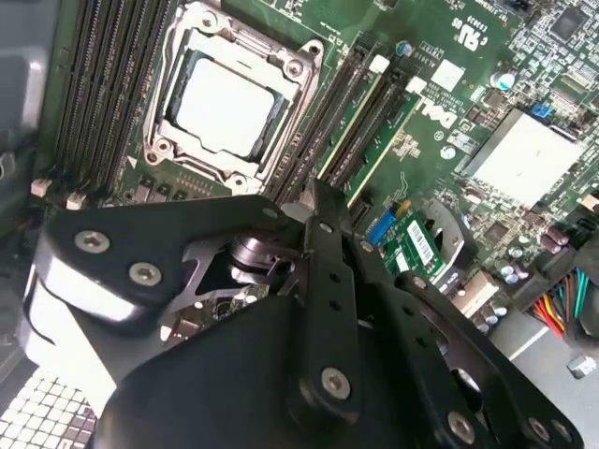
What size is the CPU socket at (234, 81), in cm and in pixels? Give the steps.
Real size: about 8.2 cm
Edges: (204, 175), (252, 29)
Apparent size = sqrt((252 - 204)^2 + (175 - 29)^2) = 154 px
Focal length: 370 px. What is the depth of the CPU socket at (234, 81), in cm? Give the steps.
Distance from the camera = focal length * real size / apparent size = 370 * 8.2 / 154 = 19.7 cm
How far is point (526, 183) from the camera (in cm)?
20.7
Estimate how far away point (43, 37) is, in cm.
18.0
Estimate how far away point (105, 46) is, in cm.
18.5
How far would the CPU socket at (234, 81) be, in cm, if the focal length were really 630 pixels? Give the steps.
Distance from the camera = focal length * real size / apparent size = 630 * 8.2 / 154 = 33.5 cm
